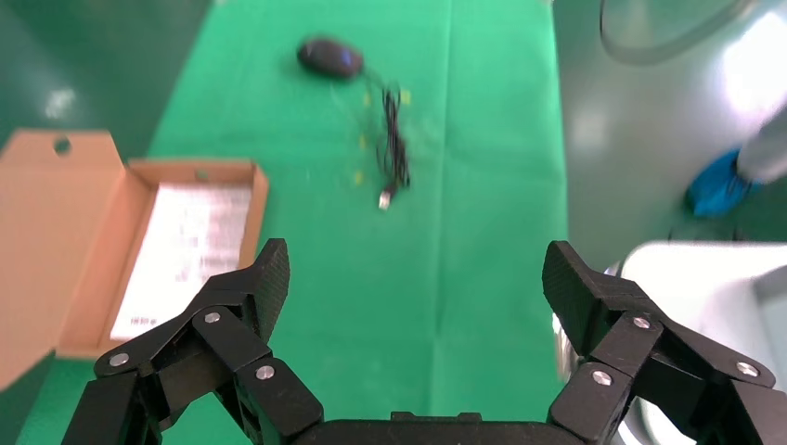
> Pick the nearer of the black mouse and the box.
box
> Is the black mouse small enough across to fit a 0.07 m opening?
Yes.
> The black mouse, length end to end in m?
0.097
